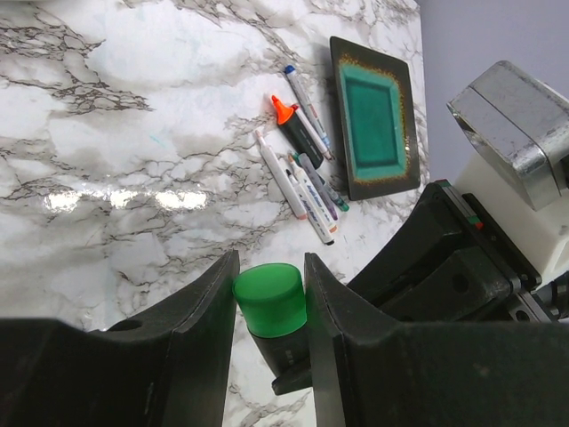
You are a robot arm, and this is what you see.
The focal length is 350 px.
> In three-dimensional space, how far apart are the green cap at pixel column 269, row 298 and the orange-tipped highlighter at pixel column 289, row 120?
0.285 m
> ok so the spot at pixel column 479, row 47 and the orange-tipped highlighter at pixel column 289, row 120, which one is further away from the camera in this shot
The spot at pixel column 479, row 47
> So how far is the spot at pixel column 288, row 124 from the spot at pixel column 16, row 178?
0.249 m
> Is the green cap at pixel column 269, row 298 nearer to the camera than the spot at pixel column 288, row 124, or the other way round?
The green cap at pixel column 269, row 298
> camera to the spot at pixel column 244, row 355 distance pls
0.339 m
